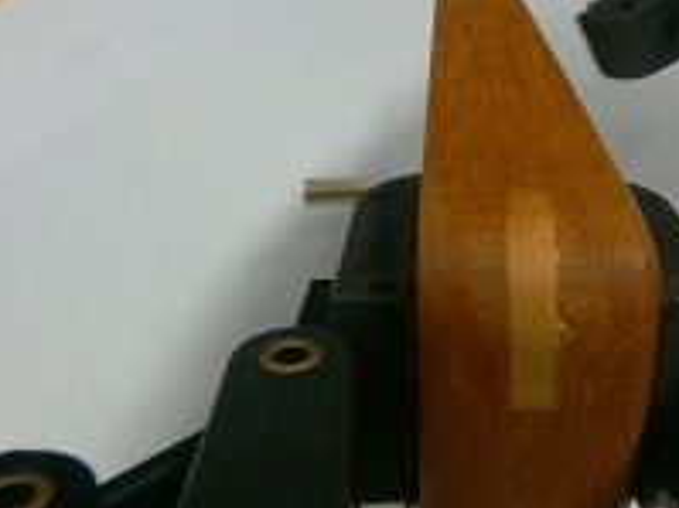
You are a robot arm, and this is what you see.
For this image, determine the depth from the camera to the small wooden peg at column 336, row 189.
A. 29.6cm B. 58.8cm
A
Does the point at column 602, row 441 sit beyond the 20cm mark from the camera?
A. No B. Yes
A
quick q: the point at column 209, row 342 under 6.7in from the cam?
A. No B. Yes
A
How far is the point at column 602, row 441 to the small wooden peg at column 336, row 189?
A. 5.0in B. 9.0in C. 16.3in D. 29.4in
B
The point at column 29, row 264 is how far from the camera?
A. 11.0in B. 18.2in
A
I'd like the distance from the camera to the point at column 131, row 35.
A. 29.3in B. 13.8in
B
